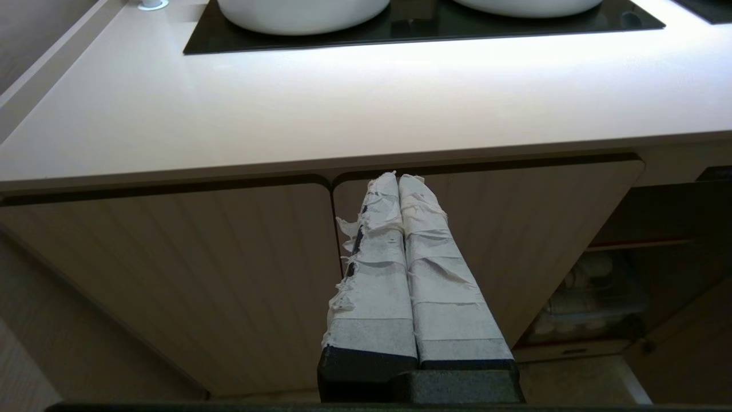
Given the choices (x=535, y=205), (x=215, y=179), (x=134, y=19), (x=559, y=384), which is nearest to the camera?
(x=215, y=179)

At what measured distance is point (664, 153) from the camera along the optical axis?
0.470 meters

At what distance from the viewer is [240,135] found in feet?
1.482

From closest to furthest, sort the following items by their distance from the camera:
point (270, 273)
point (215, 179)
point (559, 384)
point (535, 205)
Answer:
point (215, 179) → point (535, 205) → point (270, 273) → point (559, 384)

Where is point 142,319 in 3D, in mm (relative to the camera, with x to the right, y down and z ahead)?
(-415, 201, 681)

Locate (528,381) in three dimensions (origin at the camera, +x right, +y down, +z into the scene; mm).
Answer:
(490, 518, 1120)

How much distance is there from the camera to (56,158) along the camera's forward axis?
437 millimetres

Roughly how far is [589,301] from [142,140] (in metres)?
1.071

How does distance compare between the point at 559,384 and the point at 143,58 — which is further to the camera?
the point at 559,384

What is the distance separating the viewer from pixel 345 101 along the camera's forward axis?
49.4 cm

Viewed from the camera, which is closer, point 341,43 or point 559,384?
point 341,43

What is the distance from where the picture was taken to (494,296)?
2.348 feet

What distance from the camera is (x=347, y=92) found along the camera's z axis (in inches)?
20.02

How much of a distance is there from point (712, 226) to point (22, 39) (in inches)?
52.09

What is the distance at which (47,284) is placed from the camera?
59.8cm

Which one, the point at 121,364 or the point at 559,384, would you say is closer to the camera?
the point at 121,364

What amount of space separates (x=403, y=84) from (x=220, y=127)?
251 millimetres

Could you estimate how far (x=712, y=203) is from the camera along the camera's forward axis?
2.592 feet

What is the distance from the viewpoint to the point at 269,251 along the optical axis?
537 millimetres

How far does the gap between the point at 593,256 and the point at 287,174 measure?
0.968 metres

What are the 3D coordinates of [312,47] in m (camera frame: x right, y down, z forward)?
(-0.087, -0.262, 0.595)

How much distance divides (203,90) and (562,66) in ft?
1.704

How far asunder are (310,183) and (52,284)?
1.648ft
